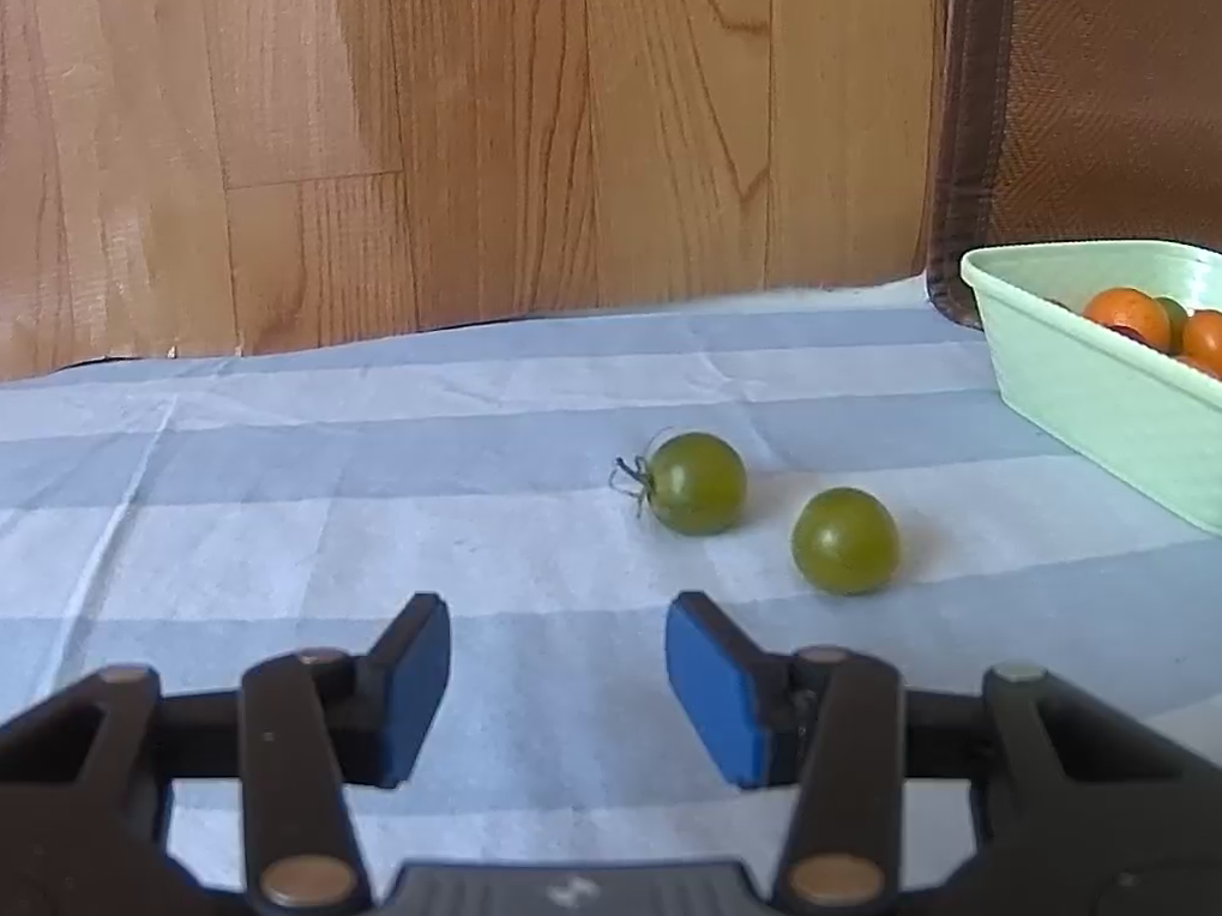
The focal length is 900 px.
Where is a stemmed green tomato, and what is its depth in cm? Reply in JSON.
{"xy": [697, 484], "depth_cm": 24.0}
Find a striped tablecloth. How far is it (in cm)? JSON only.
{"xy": [191, 494], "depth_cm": 27.5}
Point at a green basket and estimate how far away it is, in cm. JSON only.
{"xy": [1150, 445], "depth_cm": 24.4}
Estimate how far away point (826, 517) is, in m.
0.218
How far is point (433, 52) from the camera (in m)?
0.382
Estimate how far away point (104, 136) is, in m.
0.375
